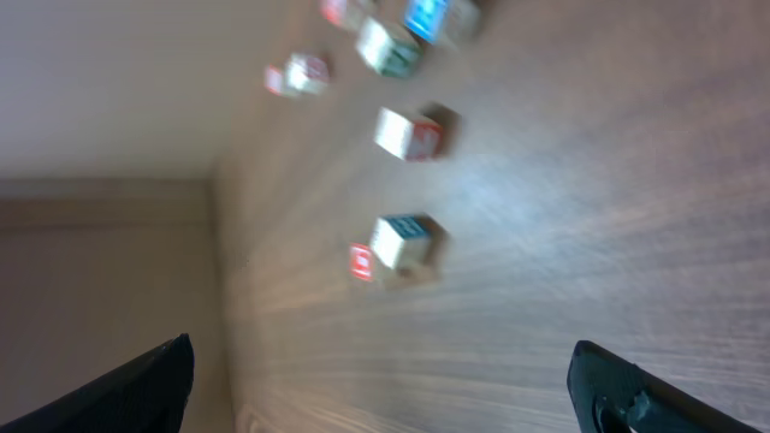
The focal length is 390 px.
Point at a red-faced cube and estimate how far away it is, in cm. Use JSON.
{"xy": [407, 136], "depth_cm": 28.4}
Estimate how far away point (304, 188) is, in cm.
50.9
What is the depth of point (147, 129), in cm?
74.0
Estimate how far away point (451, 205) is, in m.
0.29
